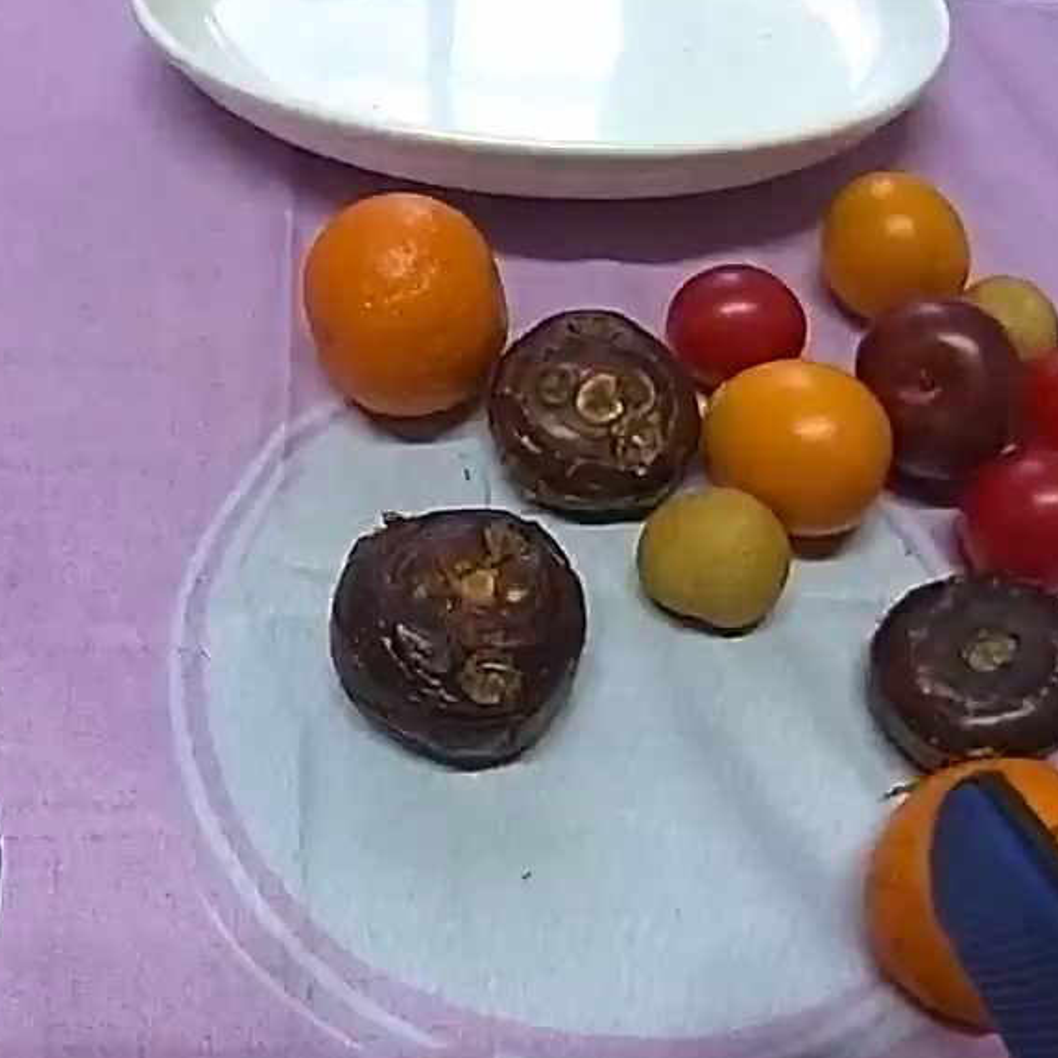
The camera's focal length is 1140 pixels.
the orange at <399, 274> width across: 1.5 inches
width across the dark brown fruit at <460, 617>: 1.7 inches
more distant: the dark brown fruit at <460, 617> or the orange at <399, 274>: the orange
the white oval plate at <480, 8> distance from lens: 13.9 inches
